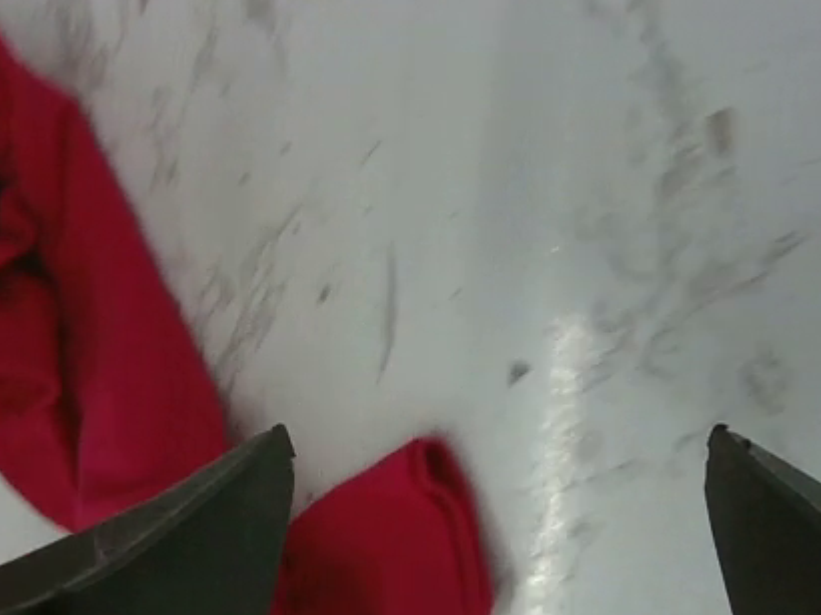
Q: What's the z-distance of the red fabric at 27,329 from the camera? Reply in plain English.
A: 30.1 cm or so.
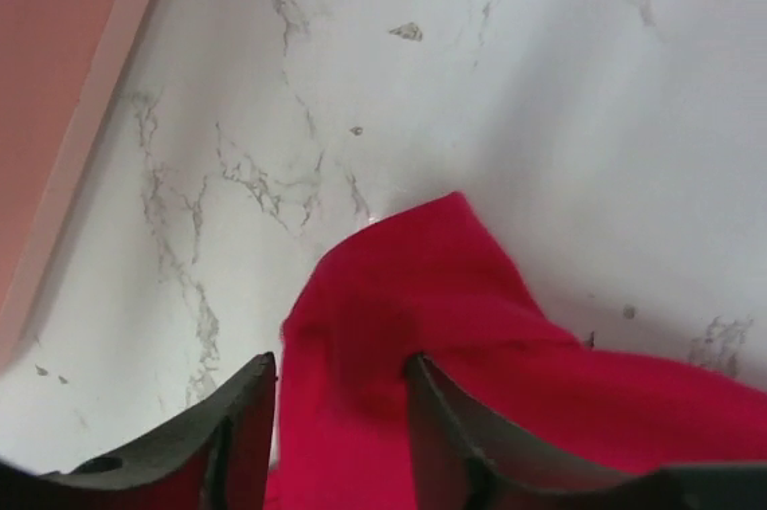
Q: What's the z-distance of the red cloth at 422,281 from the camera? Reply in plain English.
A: 18.1 cm or so.
